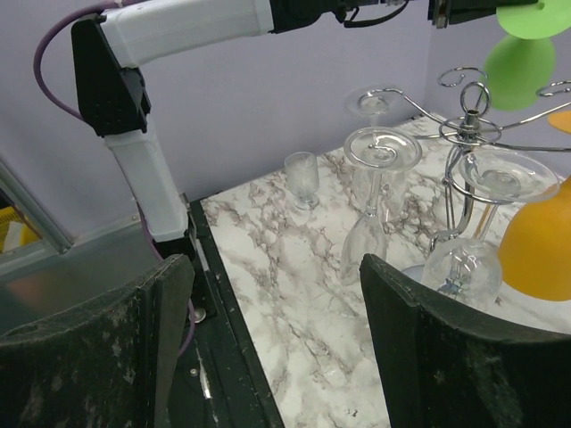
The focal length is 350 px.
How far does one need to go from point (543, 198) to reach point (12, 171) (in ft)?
2.811

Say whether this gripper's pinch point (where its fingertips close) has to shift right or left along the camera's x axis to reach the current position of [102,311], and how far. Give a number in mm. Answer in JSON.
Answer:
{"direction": "left", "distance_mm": 39}

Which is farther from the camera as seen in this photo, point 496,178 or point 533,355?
point 496,178

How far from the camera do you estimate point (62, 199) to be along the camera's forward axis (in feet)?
2.528

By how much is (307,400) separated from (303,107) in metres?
0.667

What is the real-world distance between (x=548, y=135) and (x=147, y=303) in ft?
2.902

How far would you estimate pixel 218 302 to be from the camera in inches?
25.14

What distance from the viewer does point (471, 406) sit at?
0.202ft

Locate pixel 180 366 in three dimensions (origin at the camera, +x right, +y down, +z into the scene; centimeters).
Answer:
(-17.1, 23.9, 55.1)

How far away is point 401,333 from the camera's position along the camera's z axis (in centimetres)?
9.4

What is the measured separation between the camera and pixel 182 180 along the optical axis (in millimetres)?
867

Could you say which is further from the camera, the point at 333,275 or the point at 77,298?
the point at 77,298

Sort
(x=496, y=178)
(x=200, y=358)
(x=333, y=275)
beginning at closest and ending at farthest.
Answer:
(x=496, y=178) → (x=200, y=358) → (x=333, y=275)

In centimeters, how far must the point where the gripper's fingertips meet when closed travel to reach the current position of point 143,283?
5.8

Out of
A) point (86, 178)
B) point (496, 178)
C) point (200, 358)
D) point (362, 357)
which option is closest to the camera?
point (496, 178)

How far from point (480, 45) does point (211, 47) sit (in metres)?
0.605

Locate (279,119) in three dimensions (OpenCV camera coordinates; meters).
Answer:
(-0.021, -0.244, 0.877)

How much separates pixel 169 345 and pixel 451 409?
8.9 cm

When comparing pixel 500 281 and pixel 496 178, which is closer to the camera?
pixel 496 178

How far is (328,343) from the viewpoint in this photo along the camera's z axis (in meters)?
0.545

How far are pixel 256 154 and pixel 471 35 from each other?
0.580 meters

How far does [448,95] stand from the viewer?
0.947 meters

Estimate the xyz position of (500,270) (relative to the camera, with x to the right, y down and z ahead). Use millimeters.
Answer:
(198, 50, 323)

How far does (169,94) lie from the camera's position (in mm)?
736

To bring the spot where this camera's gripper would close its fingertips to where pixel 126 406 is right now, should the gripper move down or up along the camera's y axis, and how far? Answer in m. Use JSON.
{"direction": "down", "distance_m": 0.029}

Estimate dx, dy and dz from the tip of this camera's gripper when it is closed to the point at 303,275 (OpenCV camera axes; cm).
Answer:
(3.5, 8.9, 50.1)

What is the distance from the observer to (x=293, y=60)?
803 mm
